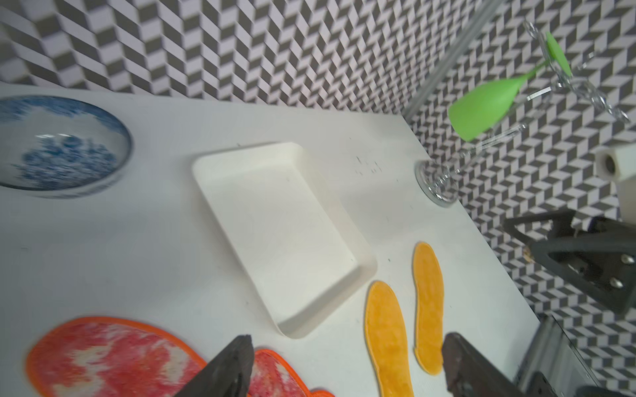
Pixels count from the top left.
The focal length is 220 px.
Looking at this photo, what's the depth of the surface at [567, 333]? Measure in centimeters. 58.4 centimeters
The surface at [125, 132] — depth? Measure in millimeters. 297 millimeters
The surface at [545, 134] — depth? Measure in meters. 0.573 meters
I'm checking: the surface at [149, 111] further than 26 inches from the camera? no
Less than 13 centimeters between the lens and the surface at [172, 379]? no
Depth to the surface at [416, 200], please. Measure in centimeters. 59.5 centimeters
